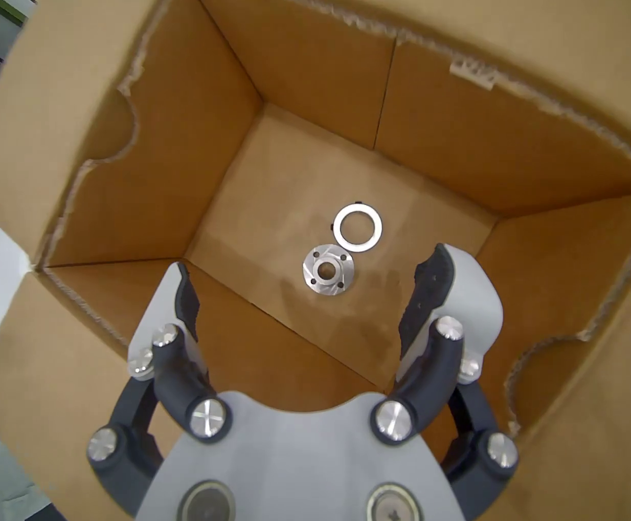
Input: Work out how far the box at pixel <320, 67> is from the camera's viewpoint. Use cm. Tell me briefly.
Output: Maybe 16.6 centimetres.
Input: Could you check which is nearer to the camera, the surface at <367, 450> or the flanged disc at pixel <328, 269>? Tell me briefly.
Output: the surface at <367, 450>
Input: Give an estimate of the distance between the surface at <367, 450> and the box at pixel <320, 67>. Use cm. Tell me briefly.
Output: Approximately 21.3 centimetres.
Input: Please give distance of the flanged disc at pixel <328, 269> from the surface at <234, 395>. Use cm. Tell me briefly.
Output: They're about 21.5 centimetres apart.
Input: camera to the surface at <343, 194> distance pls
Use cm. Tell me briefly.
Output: Its depth is about 26.9 centimetres.
